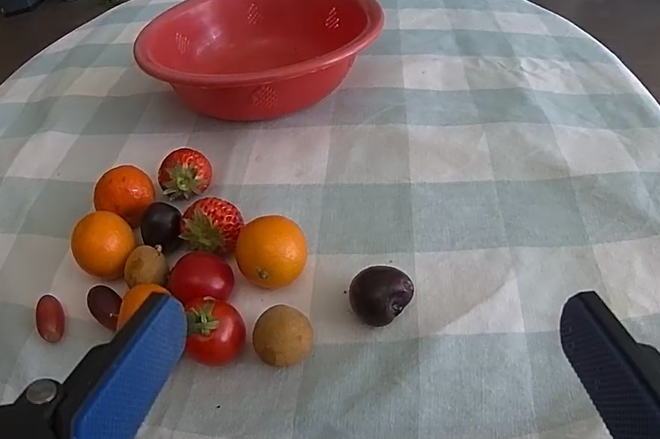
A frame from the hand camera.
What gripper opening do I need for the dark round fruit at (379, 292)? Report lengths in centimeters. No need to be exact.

3cm or so.

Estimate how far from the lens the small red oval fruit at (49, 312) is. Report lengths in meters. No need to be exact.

Its depth is about 0.19m.

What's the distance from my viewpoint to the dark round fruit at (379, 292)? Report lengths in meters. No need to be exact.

0.21m or so.

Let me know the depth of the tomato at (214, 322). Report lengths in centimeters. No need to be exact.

The depth is 18cm.

